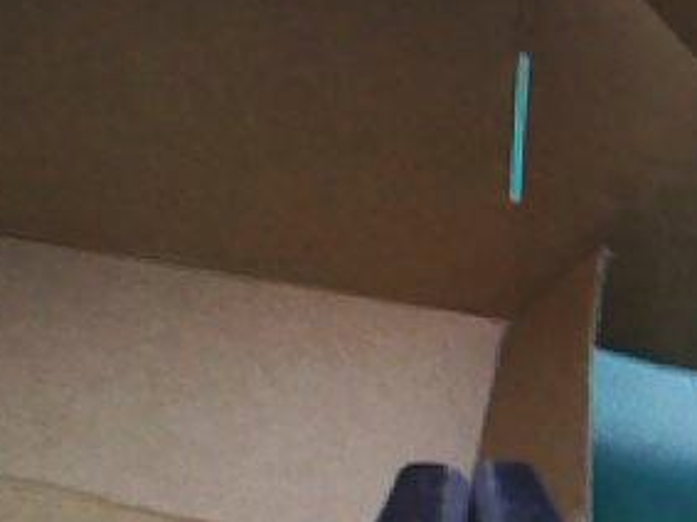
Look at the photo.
Quick one: depth of the surface at <1, 429>? Answer in a sentence.
Answer:
The surface at <1, 429> appears at a camera distance of 41.7 centimetres.
Quick one: depth of the surface at <412, 498>? Answer in a sentence.
Answer:
The surface at <412, 498> appears at a camera distance of 10.8 centimetres.
Quick one: depth of the surface at <695, 419>? Answer in a sentence.
Answer:
The surface at <695, 419> appears at a camera distance of 42.6 centimetres.
Quick one: depth of the surface at <646, 464>? Answer in a sentence.
Answer:
The surface at <646, 464> appears at a camera distance of 41.5 centimetres.
Quick one: depth of the surface at <119, 126>? Answer in a sentence.
Answer:
The surface at <119, 126> appears at a camera distance of 39.3 centimetres.
Distance of the surface at <646, 464> relative to the surface at <1, 429>? Answer in a sentence.
Answer:
A straight line from the surface at <1, 429> to the surface at <646, 464> would be 21.7 centimetres long.
how far apart the surface at <412, 498> and the surface at <119, 126>
Answer in a sentence.
Answer:
The surface at <119, 126> lies at a distance from the surface at <412, 498> of about 30.2 centimetres.
